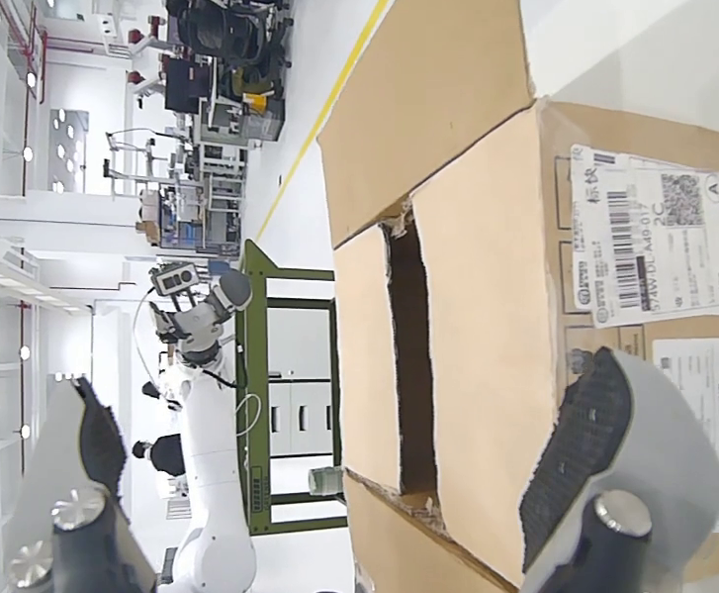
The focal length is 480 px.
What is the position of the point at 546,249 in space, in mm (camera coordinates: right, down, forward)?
(80, -20, 209)

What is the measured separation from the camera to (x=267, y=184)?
16.322 ft

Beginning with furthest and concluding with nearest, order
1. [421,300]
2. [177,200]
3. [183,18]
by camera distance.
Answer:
[177,200]
[183,18]
[421,300]

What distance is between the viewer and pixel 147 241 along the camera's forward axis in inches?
226.55

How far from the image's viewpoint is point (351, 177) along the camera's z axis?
1.395ft

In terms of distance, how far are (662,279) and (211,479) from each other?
2.102 feet

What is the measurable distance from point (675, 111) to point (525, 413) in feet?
0.790

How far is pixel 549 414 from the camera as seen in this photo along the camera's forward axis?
0.679ft

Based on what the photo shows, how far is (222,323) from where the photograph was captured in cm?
67.9

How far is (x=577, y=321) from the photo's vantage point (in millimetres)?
211

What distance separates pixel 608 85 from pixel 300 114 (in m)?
4.002

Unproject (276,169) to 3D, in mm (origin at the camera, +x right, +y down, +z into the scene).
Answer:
(-852, -1225, 4754)

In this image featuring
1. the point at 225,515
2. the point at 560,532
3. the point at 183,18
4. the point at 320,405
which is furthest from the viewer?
the point at 183,18

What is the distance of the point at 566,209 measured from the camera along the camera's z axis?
0.710 feet

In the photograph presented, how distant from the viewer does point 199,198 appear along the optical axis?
5894 millimetres

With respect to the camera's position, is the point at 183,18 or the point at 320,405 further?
the point at 183,18

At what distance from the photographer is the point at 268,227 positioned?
4845mm

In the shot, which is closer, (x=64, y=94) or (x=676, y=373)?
(x=676, y=373)

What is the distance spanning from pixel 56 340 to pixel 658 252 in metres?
7.769

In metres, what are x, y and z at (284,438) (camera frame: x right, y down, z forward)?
(-0.356, 0.636, 2.051)

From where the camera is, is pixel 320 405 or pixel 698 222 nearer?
pixel 698 222

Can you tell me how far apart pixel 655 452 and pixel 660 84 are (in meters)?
0.344

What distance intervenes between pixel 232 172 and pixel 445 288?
5.886 metres
